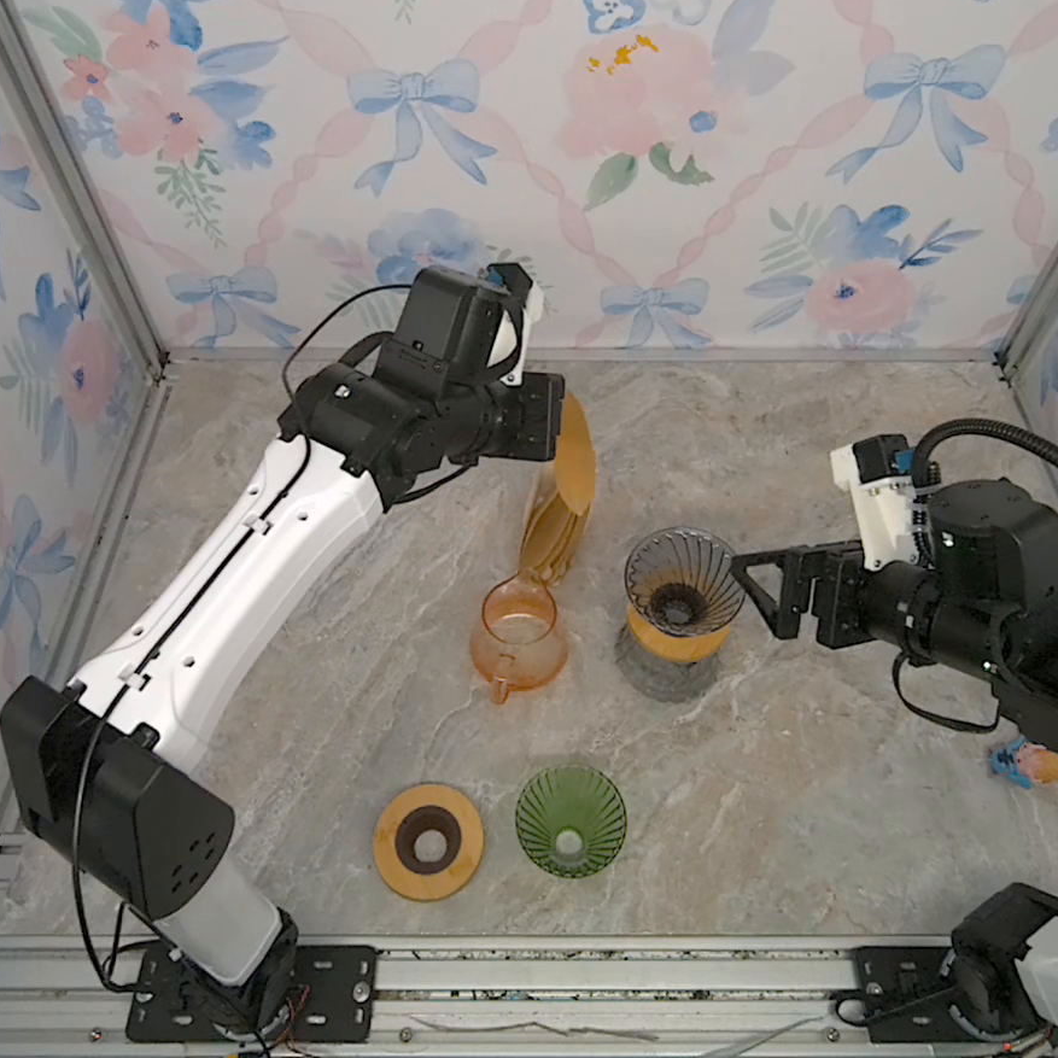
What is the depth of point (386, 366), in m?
0.581
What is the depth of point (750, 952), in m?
0.789
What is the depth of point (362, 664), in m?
0.955
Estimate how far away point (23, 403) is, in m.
0.985
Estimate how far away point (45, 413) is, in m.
1.024
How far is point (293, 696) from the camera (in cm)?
92.8
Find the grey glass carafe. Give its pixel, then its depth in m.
(662, 679), 0.899 m
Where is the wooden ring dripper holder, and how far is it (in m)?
(703, 644), 0.857 m
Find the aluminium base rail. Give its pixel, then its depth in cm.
(670, 1033), 74.5 cm
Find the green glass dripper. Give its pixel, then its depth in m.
(572, 822), 0.857 m
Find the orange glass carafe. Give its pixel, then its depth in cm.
(520, 637), 97.8 cm
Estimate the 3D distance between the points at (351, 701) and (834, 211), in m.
0.812
